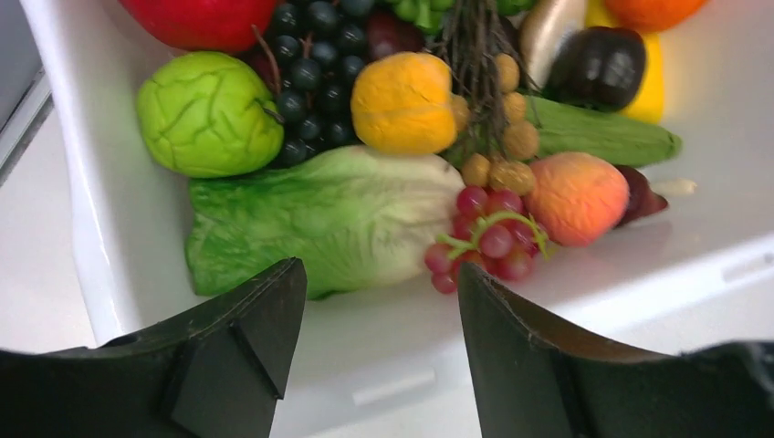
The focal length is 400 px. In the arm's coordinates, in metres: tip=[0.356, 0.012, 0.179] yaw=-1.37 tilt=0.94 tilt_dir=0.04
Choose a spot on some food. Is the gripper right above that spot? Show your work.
Food: pixel (211, 130)
Where the gripper would land: (354, 256)
Offset right in the image ≈ -0.073 m
Offset up in the image ≈ 0.063 m
Image right, in the arm's axes = (cos(yaw), sin(yaw)) = (cos(-1.37), sin(-1.37)) = (0.199, -0.980)
Image up, in the arm's axes = (-sin(yaw), cos(yaw)) = (0.980, 0.199)
Move = offset right × image right + offset up × image up = -0.073 × (0.199, -0.980) + 0.063 × (0.980, 0.199) = (0.047, 0.084) m
Target = tip + move = (0.356, 0.012) + (0.047, 0.084) = (0.403, 0.096) m
Distance to move = √(0.047² + 0.084²) = 0.096 m
Lined up (within 0.02 m)? 0.096 ≥ 0.02, so no
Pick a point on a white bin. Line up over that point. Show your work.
White bin: pixel (664, 287)
Where the gripper would land: (354, 256)
Offset right in the image ≈ 0.156 m
Offset up in the image ≈ -0.013 m
Image right, in the arm's axes = (cos(yaw), sin(yaw)) = (cos(-1.37), sin(-1.37)) = (0.199, -0.980)
Image up, in the arm's axes = (-sin(yaw), cos(yaw)) = (0.980, 0.199)
Move = offset right × image right + offset up × image up = 0.156 × (0.199, -0.980) + (-0.013) × (0.980, 0.199) = (0.018, -0.155) m
Target = tip + move = (0.356, 0.012) + (0.018, -0.155) = (0.374, -0.143) m
Distance to move = √(0.018² + (-0.155)²) = 0.156 m
Lined up before the move (within 0.02 m)? 0.156 ≥ 0.02, so no
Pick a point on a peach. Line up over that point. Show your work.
Peach: pixel (576, 201)
Where the gripper would land: (354, 256)
Offset right in the image ≈ 0.132 m
Offset up in the image ≈ 0.034 m
Image right, in the arm's axes = (cos(yaw), sin(yaw)) = (cos(-1.37), sin(-1.37)) = (0.199, -0.980)
Image up, in the arm's axes = (-sin(yaw), cos(yaw)) = (0.980, 0.199)
Move = offset right × image right + offset up × image up = 0.132 × (0.199, -0.980) + 0.034 × (0.980, 0.199) = (0.060, -0.123) m
Target = tip + move = (0.356, 0.012) + (0.060, -0.123) = (0.416, -0.111) m
Distance to move = √(0.060² + (-0.123)²) = 0.137 m
Lined up before the move (within 0.02 m)? 0.137 ≥ 0.02, so no
